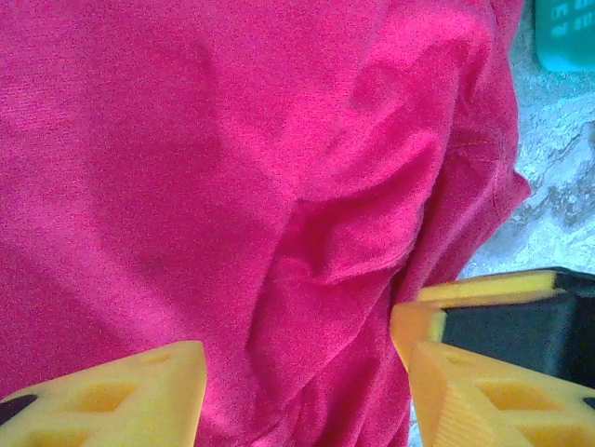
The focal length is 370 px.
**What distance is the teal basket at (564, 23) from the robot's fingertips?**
0.249 metres

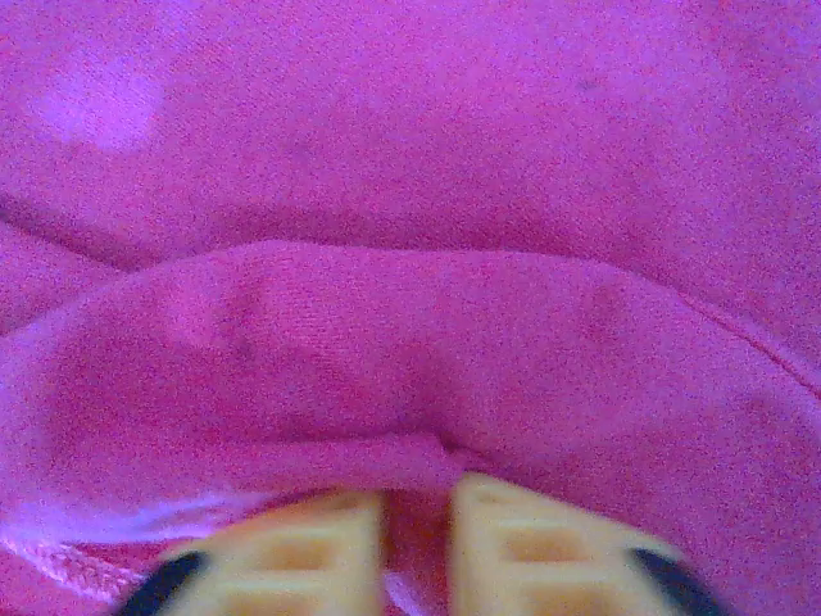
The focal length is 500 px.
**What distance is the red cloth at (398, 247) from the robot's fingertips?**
0.047 metres

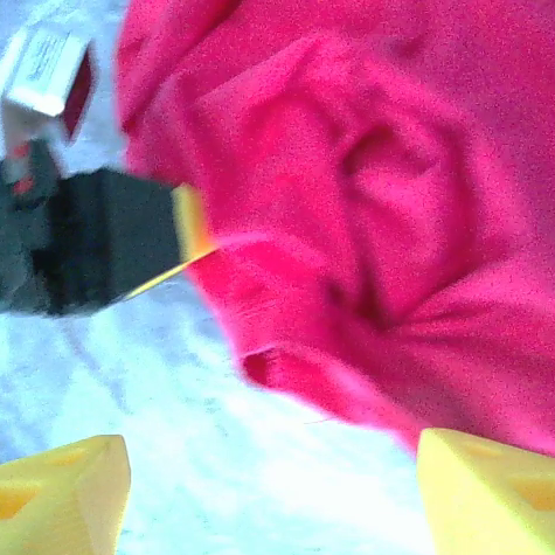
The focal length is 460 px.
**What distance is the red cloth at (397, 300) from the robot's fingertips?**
0.112 metres

